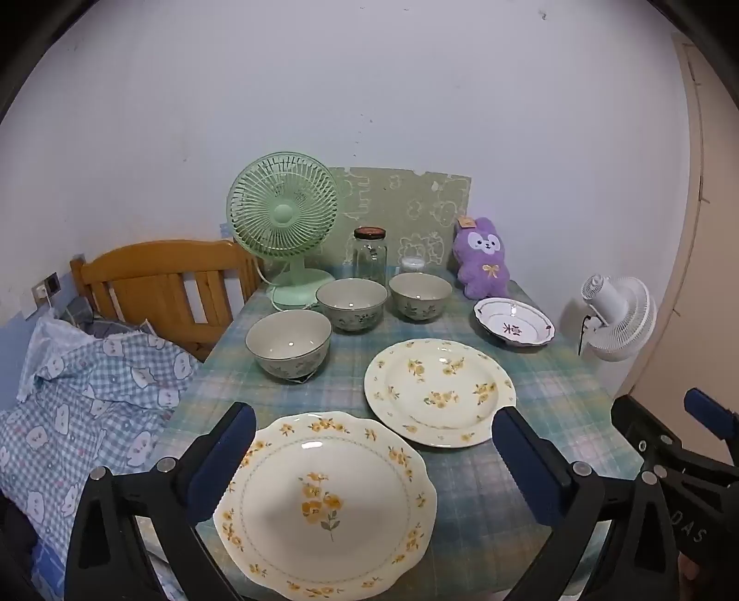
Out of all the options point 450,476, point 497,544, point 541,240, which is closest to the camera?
point 497,544

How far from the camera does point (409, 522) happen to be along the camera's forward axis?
21.3 cm

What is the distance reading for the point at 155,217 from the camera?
65.1 centimetres

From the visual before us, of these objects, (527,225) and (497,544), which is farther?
(527,225)

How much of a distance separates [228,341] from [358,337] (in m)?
0.24

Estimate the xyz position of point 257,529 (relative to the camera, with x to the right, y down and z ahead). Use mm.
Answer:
(-110, 198, 203)

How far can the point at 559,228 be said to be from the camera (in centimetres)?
69.4

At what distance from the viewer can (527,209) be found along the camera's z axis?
2.207ft

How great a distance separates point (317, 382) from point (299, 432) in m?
0.11

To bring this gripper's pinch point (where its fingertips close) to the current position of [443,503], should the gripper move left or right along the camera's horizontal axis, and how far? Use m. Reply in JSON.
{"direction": "right", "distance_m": 0.075}

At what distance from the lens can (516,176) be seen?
0.63 m

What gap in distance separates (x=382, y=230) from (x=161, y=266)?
700 mm

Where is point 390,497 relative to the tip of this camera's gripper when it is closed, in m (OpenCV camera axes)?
(0.018, 0.141, 0.115)

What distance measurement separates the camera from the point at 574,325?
0.87 meters

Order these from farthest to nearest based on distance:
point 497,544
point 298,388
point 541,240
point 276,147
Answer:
point 541,240 > point 276,147 > point 298,388 > point 497,544

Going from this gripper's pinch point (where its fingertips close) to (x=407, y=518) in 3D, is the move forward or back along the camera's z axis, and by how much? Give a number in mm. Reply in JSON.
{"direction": "forward", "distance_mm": 89}

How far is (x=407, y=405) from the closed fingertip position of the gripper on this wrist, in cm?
24.7

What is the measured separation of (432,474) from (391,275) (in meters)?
0.54

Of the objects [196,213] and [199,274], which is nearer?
[196,213]

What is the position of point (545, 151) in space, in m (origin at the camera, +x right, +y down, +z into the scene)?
(0.482, -0.475, 0.578)

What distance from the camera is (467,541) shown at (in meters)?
0.21

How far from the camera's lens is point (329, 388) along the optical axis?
0.39 m

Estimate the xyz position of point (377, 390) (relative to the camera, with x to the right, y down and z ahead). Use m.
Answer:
(0.006, 0.085, 0.349)

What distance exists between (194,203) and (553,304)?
3.870ft

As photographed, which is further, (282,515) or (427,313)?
(427,313)

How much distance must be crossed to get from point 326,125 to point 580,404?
2.585ft

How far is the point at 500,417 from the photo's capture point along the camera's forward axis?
100 millimetres
